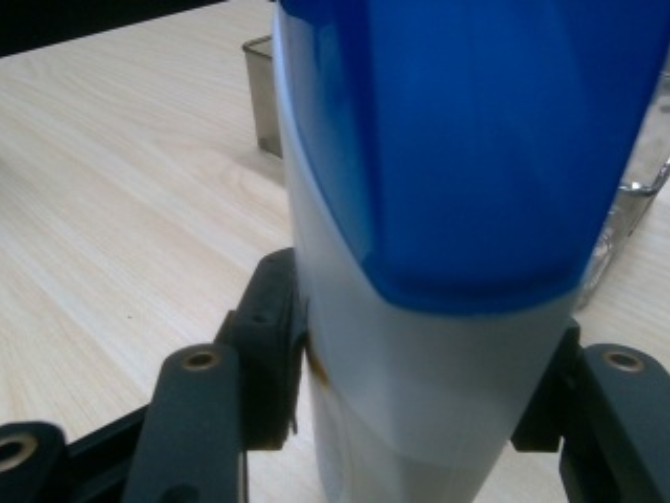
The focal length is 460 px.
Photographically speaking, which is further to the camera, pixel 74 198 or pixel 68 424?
pixel 74 198

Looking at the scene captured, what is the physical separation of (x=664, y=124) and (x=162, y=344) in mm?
338

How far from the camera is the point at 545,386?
7.8 centimetres

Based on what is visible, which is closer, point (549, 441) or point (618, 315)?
point (549, 441)

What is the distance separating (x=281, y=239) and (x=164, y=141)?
0.157 meters

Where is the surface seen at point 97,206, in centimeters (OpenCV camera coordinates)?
(-15.8, -3.0, 30.2)

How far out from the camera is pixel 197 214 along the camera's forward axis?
295mm

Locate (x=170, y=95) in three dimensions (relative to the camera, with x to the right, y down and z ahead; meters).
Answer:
(-0.154, -0.147, 0.427)

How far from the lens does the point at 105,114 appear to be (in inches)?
15.67

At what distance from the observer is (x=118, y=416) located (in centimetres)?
19.5

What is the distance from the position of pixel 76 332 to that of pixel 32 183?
0.153 meters

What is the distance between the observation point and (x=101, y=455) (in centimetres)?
6.3

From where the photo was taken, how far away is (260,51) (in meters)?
0.320

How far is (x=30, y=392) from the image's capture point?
203 mm

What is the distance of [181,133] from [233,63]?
0.151m

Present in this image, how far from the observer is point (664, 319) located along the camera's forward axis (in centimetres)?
23.6

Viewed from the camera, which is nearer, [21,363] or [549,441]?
[549,441]
